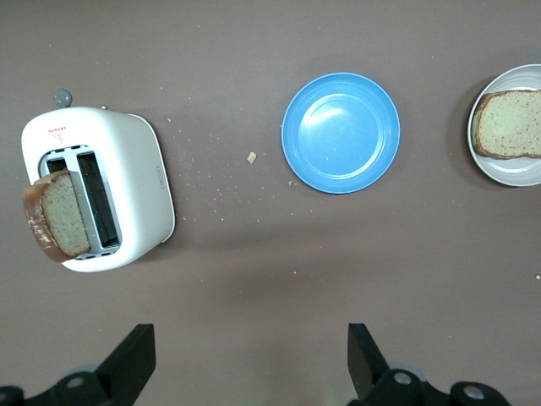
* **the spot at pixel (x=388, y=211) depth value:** 23.4 in
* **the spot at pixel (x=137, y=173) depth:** 18.3 in
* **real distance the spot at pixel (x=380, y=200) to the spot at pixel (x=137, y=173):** 16.1 in
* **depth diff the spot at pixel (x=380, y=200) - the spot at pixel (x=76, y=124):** 6.9 in
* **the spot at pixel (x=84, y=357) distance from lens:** 25.8 in
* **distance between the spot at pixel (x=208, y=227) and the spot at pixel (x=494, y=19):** 23.6 in
